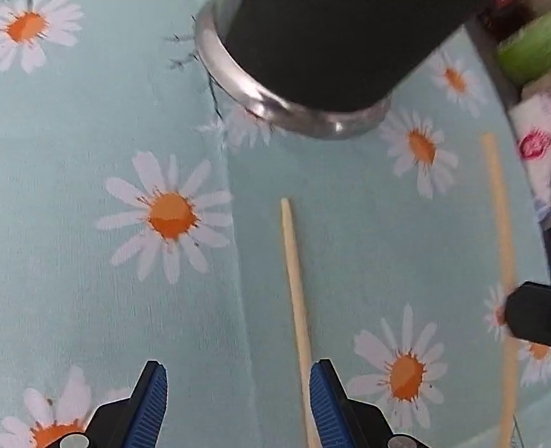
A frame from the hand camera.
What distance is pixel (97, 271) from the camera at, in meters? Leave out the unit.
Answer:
0.136
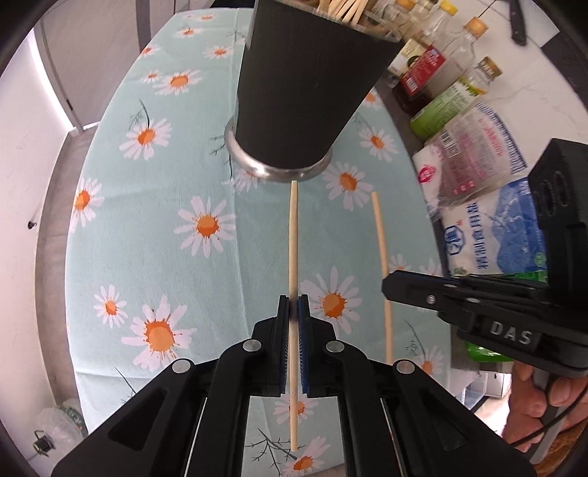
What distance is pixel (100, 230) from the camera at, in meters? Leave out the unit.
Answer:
0.154
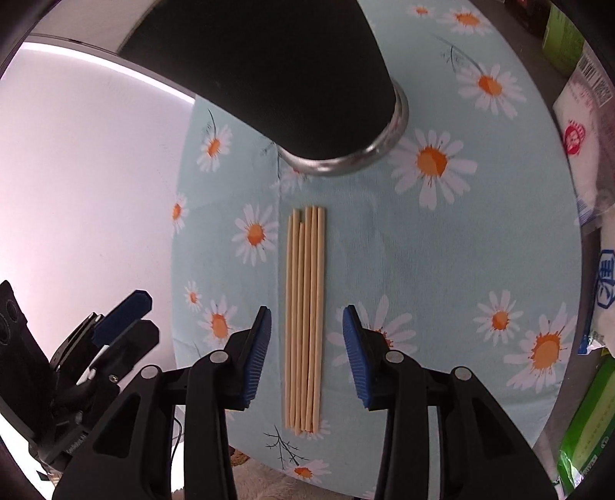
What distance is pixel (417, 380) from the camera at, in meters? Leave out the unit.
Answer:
0.064
